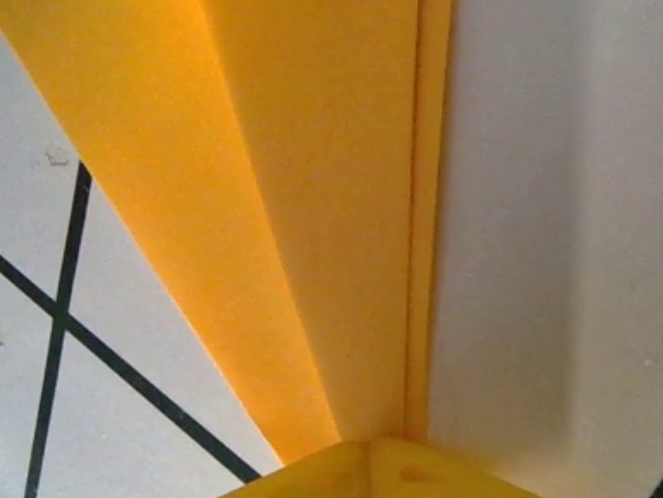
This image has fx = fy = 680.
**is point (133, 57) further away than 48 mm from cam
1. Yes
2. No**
1

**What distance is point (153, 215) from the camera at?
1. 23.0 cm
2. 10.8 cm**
2

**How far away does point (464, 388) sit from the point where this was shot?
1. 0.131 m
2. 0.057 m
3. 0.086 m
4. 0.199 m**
3

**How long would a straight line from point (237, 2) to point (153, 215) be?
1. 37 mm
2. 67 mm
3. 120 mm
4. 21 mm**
1

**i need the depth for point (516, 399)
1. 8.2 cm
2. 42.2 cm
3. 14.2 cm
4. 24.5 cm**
1

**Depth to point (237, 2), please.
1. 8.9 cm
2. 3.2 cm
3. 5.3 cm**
1

